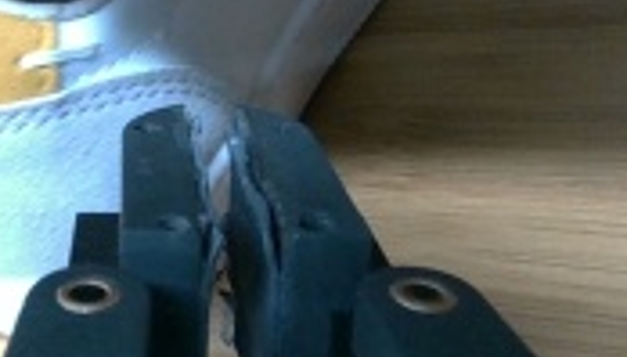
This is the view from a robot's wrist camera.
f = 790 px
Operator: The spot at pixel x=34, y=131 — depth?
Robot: 10.3 centimetres
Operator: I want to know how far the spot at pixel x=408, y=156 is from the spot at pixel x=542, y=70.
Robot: 3.0 centimetres
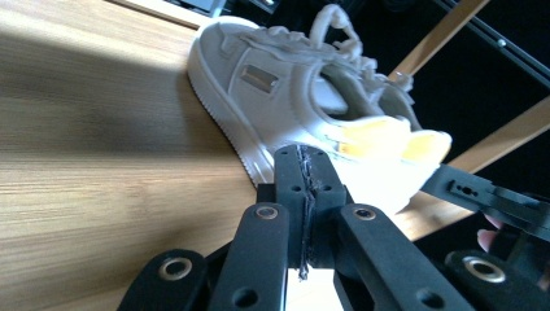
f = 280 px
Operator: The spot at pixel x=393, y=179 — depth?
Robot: 14.6 centimetres
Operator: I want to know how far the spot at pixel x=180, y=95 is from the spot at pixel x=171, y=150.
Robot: 4.6 centimetres
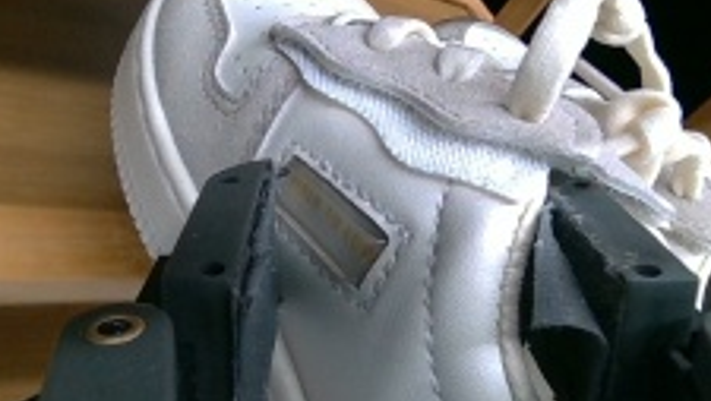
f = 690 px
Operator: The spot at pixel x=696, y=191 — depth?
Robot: 14.5 centimetres
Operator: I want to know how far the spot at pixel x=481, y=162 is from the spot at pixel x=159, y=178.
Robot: 6.1 centimetres
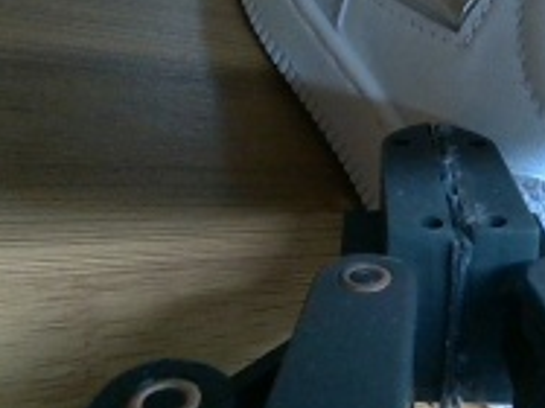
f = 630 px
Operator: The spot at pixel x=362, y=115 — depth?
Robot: 11.7 centimetres
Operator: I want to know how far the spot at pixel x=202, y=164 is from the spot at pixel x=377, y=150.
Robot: 3.3 centimetres
